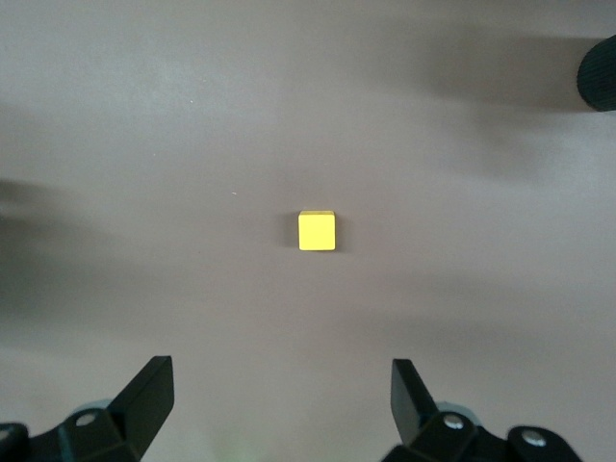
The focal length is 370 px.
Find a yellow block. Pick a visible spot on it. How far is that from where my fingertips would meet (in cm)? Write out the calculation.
Where the fingertips would meet: at (285, 368), depth ≈ 16.4 cm
Yellow block: at (318, 223), depth ≈ 51.6 cm
Forward = object depth - fingertip depth = 51.6 - 16.4 = 35.2 cm
Right of the fingertips ≈ 2.1 cm
Down from the fingertips ≈ -7.2 cm
Straight-line distance = √(forward² + right² + down²) = √(35.2² + 2.1² + (-7.2)²) = 36.0 cm
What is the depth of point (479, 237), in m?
0.559
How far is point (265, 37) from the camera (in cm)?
51.9
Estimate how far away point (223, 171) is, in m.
0.555
